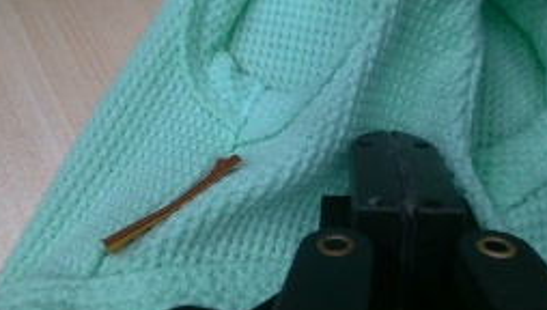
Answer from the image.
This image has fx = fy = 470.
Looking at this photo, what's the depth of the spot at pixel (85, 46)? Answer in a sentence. Relative to the camera, the spot at pixel (85, 46) sits at a depth of 5.7 inches.
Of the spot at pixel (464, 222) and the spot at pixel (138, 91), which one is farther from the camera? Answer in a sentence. Of the spot at pixel (138, 91) and the spot at pixel (464, 222), the more remote from the camera is the spot at pixel (138, 91).
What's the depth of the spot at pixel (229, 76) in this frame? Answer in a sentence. The distance between the lens and the spot at pixel (229, 76) is 4.3 inches.
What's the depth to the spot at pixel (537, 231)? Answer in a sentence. The spot at pixel (537, 231) is at a depth of 3.3 inches.
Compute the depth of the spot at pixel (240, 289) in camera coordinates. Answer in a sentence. The depth at the spot at pixel (240, 289) is 3.6 inches.
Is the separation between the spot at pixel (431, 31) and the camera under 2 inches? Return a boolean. False
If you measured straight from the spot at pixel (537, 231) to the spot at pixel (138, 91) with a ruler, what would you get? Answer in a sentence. The segment joining the spot at pixel (537, 231) and the spot at pixel (138, 91) has a length of 3.5 inches.
